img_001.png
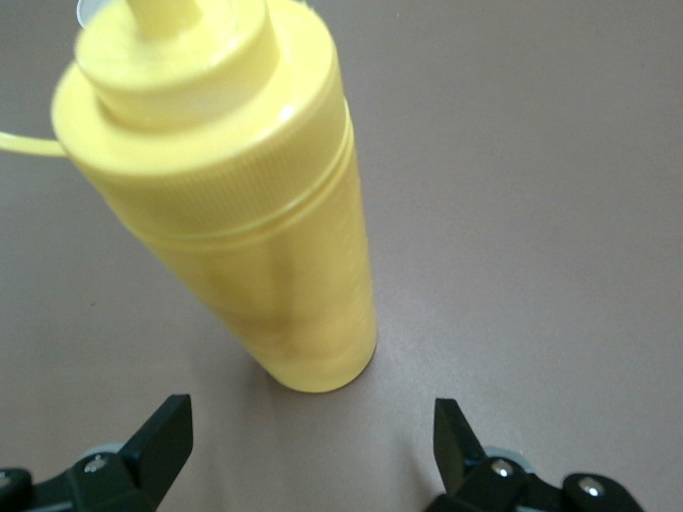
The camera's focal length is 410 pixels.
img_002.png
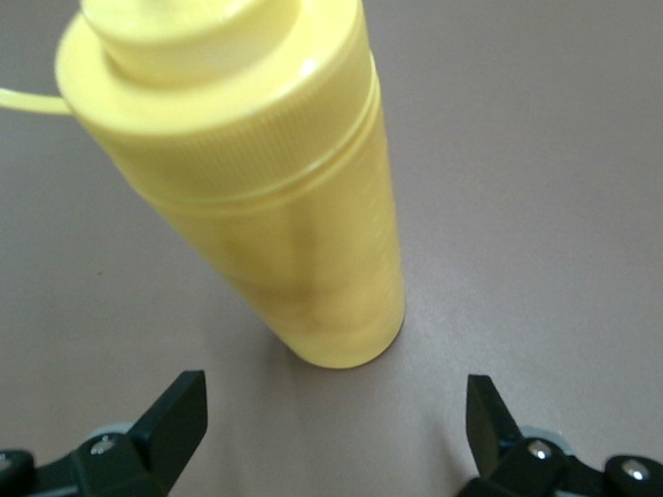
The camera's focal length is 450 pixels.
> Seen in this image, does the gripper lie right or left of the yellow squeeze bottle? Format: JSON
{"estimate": "right"}
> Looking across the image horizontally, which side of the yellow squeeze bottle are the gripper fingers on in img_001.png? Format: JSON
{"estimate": "right"}
